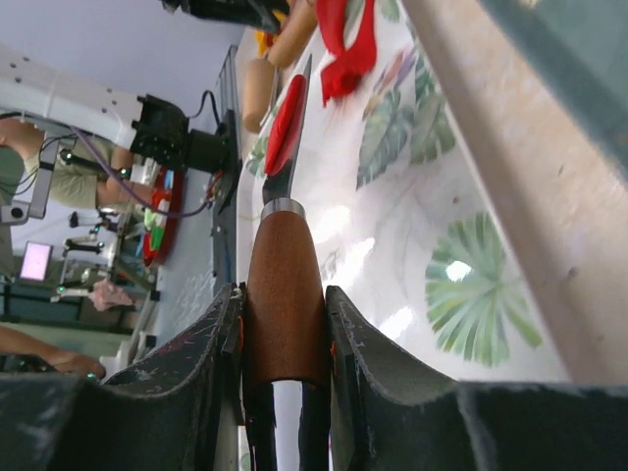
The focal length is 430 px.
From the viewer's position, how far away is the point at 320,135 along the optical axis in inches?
14.94

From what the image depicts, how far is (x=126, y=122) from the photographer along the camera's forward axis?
1.888ft

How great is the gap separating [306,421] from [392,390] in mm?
46

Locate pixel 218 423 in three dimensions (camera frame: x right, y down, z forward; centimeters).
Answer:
(-1.7, 3.3, 7.3)

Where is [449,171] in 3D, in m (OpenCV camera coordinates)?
(0.072, -0.034, 0.229)

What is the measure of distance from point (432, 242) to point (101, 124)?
51.9 cm

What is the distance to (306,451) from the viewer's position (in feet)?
0.329

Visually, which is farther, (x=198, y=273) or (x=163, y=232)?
(x=163, y=232)

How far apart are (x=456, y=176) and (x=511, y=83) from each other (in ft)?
0.166

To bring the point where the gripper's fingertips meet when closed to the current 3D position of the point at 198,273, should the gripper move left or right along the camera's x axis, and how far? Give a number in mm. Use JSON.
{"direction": "left", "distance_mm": 182}

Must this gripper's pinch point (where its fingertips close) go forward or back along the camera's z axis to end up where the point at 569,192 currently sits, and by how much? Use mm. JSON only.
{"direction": "forward", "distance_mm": 25}

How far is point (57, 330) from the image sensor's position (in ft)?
17.325

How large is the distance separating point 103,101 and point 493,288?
56.4 cm

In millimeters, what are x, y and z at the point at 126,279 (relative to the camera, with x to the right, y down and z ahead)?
(-1623, 376, 3590)

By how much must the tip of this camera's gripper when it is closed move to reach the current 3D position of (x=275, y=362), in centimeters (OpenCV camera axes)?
(-0.1, 1.2, -3.8)

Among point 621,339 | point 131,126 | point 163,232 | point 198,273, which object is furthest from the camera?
point 163,232

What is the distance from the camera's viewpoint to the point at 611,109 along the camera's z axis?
16.0 centimetres

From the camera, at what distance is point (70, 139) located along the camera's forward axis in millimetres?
914

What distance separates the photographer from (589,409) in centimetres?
3.3

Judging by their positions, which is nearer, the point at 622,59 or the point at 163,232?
the point at 622,59

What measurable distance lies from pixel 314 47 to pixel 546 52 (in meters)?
0.275

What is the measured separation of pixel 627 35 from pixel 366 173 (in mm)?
162

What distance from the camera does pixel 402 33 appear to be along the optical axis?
296mm

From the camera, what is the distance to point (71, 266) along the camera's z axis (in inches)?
128.14

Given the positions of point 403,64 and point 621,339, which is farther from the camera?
point 403,64

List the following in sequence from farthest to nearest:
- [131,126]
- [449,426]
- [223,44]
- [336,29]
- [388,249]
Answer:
[223,44], [131,126], [336,29], [388,249], [449,426]

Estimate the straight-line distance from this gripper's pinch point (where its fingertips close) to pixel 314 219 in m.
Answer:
0.208
